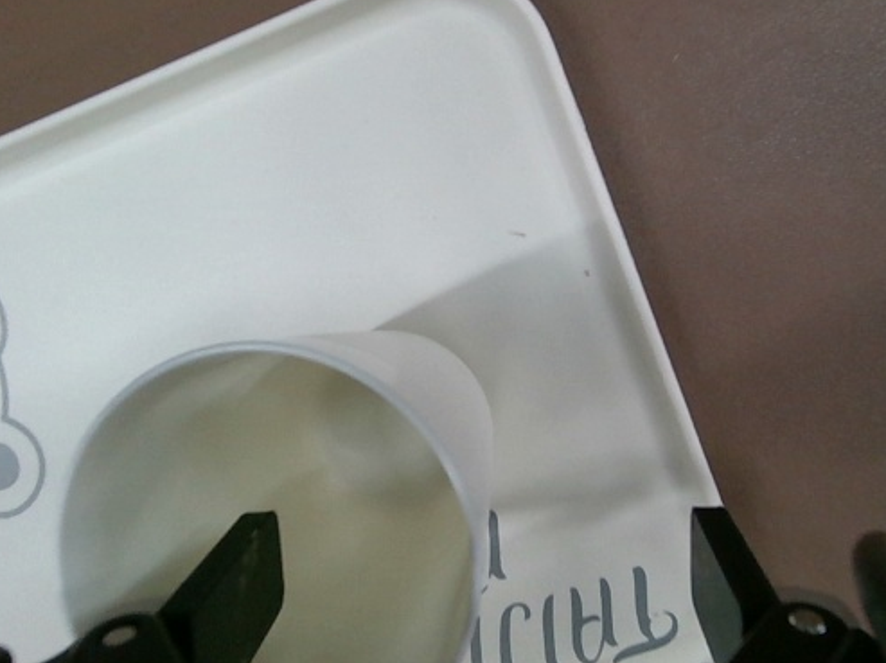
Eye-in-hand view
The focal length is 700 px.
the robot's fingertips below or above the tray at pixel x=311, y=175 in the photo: Below.
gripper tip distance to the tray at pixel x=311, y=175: 0.11 m.
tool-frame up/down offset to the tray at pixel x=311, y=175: Up by 0.08 m.
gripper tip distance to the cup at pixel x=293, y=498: 0.06 m.
